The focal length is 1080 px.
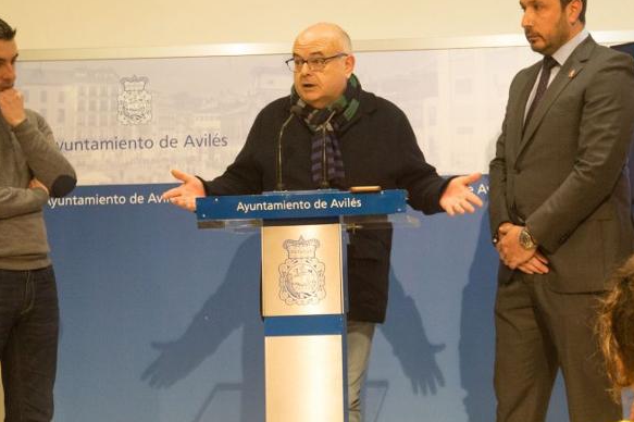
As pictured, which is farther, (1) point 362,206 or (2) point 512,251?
(2) point 512,251

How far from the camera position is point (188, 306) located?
472cm

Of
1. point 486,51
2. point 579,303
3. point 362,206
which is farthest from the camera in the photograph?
point 486,51

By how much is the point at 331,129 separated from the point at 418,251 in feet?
3.80

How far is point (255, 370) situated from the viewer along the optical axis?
469 centimetres

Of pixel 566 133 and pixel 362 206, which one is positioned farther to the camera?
pixel 566 133

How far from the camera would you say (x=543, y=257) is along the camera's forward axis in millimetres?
3469

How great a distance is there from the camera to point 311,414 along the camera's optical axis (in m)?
2.81

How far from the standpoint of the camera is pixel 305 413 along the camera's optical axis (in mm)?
2810

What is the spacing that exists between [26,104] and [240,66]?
3.11 feet

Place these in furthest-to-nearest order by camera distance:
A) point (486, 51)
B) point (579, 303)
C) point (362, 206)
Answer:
1. point (486, 51)
2. point (579, 303)
3. point (362, 206)

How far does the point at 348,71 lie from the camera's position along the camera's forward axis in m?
3.49

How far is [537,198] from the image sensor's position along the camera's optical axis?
354 centimetres

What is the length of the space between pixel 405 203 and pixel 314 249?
0.88 ft

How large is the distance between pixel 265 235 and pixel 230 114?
73.4 inches

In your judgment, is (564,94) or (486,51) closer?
(564,94)

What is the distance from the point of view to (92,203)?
475 cm

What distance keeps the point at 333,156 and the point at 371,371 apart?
1388 mm

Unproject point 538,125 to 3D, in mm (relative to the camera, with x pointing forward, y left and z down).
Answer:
(3548, -737, -284)

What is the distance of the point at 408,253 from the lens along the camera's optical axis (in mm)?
4587

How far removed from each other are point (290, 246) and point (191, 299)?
1928mm

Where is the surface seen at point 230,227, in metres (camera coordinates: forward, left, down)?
(3.00, 0.24, 0.05)

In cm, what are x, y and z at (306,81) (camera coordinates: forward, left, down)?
(343, 3, -41)
